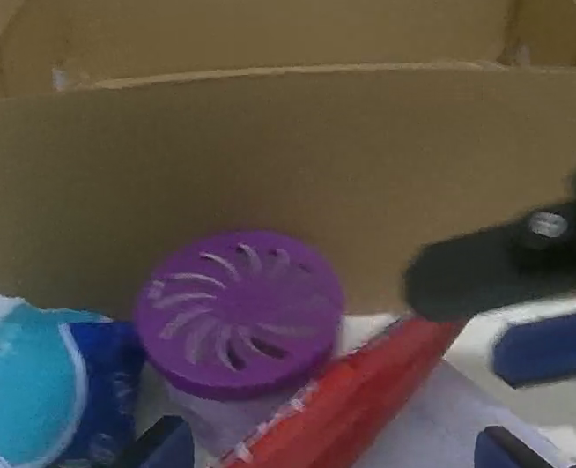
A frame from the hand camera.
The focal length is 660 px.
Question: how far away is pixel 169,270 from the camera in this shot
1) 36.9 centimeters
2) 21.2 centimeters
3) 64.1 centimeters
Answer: 2

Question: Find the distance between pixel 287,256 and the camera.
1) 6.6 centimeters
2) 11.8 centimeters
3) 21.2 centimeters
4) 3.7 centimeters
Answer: 3

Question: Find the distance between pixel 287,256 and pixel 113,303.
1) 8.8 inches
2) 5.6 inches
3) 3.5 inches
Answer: 3

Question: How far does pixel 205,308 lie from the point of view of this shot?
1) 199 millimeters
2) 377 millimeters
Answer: 1

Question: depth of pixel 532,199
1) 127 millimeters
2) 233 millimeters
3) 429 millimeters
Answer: 2

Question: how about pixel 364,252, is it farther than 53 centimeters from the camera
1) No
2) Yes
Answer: 1

